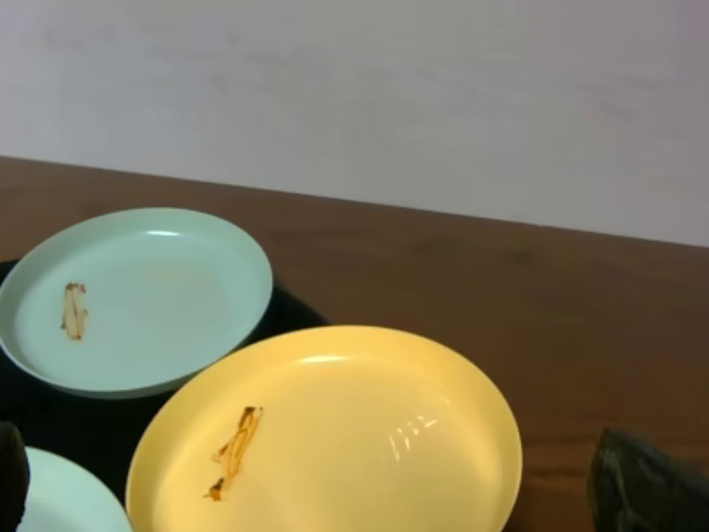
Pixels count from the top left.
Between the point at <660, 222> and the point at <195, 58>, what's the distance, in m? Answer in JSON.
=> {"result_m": 0.476}
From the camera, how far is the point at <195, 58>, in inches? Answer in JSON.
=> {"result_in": 21.7}
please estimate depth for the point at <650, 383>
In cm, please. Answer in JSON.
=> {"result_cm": 38.4}
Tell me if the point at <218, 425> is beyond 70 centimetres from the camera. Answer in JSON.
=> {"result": false}
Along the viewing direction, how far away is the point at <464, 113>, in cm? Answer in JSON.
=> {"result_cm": 54.3}
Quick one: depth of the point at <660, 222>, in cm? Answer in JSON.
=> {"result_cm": 56.8}
